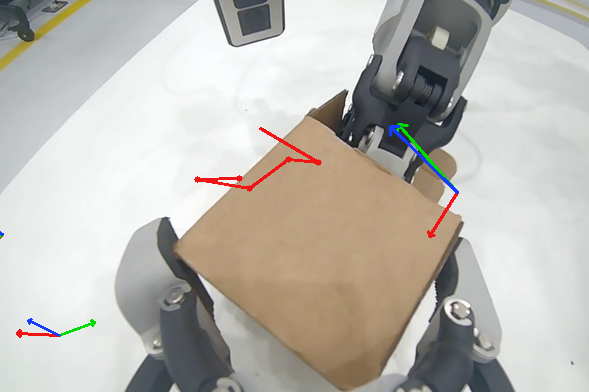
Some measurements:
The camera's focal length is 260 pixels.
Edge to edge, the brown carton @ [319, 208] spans 8.4 centimeters.
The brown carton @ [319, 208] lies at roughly 9.9 centimeters from the camera.
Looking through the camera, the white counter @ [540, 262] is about 19.9 centimeters away.
